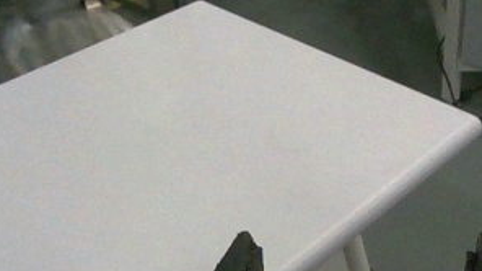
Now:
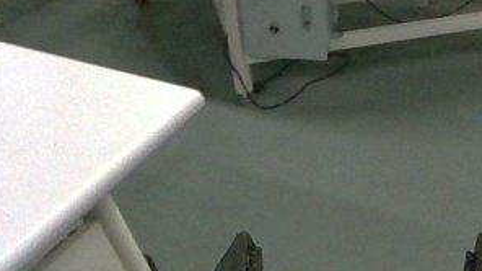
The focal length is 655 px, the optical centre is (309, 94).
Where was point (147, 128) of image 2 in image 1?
[422, 149]
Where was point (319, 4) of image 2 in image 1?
out of view
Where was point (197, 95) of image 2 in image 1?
[474, 120]
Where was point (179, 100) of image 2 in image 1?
[456, 123]
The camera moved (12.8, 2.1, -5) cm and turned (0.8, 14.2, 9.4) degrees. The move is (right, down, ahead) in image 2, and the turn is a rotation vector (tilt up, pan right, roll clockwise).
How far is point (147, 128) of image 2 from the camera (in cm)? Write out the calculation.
Match in image 1: (422, 149)
Lens distortion: small
Without the rotation = (422, 149) rotated by (-0.8, -14.2, -9.4) degrees = (267, 152)
Disparity in x = 267 − 147 = 120 px
Pixels from centre = 267 − 309 = -42 px
Depth = (focal length × move right − pixels from centre × move ahead) / disparity = (655 × 12.8 − (-42) × (-5)) / 120 = (8384 − 210) / 120 = 8174 / 120 = 68.1 cm
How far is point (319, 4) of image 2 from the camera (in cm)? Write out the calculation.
Match in image 1: out of view, so can't triangulate
Depth by eye ≈ 179.6 cm
